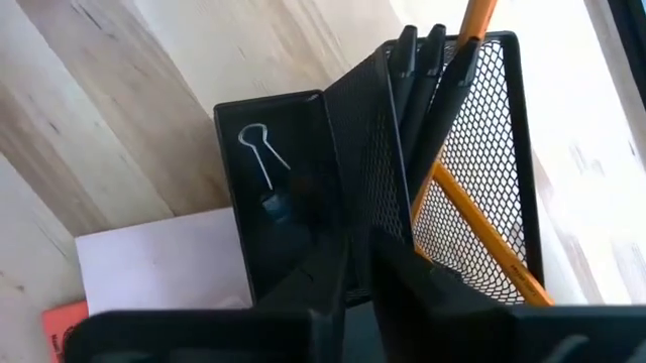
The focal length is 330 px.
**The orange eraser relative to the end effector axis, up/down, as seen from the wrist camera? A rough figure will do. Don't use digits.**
six centimetres down

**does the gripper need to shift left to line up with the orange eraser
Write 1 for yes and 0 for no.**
1

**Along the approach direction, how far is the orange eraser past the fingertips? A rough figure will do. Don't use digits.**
two centimetres

